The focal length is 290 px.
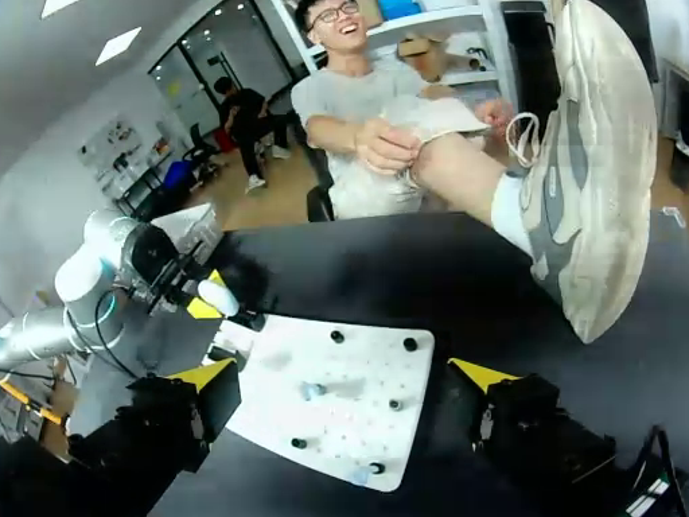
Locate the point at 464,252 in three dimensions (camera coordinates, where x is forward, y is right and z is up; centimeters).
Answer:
(31.8, 14.3, 0.8)

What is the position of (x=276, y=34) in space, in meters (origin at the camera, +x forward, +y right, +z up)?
(2.681, -0.870, 2.816)

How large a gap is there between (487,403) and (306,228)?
43.7 cm

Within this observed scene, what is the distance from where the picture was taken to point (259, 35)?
9.572 ft

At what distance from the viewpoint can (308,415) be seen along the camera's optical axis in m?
0.251

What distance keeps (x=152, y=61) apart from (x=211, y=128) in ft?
5.668

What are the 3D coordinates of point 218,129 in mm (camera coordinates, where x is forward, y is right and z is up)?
(3957, -2037, 2084)

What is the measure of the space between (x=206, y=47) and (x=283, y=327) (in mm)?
4675

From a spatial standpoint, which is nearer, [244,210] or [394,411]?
[394,411]

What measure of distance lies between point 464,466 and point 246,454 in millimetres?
223

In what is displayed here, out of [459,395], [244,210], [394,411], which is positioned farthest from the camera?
[244,210]

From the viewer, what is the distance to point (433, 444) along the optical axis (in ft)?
0.640

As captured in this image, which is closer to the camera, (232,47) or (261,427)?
(261,427)

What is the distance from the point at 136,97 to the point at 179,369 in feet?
15.659

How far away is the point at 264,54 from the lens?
3155 mm

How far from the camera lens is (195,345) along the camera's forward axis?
0.394 m

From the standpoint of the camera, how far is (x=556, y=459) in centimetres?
3.7

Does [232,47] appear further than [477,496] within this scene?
Yes

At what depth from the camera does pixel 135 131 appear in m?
3.106

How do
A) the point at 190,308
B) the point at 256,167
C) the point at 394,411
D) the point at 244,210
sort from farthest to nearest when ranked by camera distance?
1. the point at 256,167
2. the point at 244,210
3. the point at 190,308
4. the point at 394,411

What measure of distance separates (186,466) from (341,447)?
0.661 ft

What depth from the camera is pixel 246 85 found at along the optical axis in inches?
139.11

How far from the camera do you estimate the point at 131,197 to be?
9.629 ft
